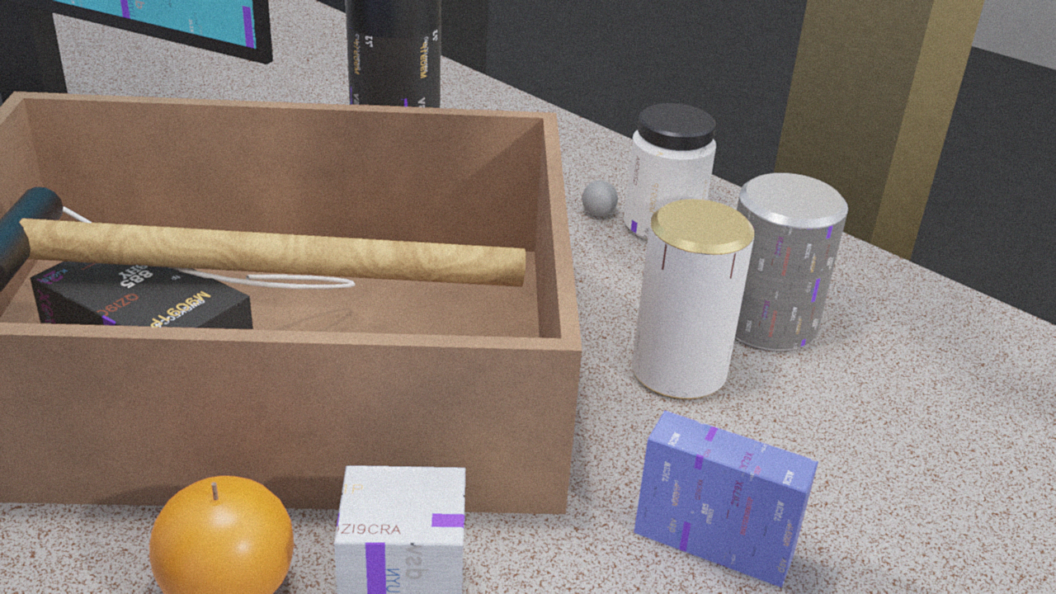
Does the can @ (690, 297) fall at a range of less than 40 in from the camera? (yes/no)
Yes.
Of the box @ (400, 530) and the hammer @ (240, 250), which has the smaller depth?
The box.
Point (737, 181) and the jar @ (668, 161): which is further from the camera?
Point (737, 181).
